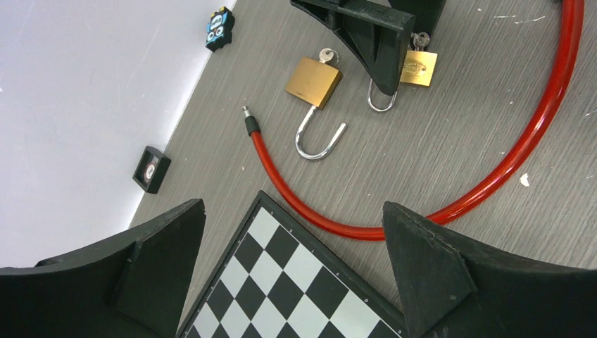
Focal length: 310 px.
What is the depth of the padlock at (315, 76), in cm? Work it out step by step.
Real span ≈ 5.0 cm
Opposite edges: (303, 99), (324, 63)
Span in the image = √((324 - 303)² + (99 - 63)²) = 42 px
Depth = focal length × real span / span in the image = 310 × 5.0 / 42 = 36.9 cm
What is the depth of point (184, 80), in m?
0.561
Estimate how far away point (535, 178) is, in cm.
23.6
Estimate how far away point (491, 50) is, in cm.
27.7
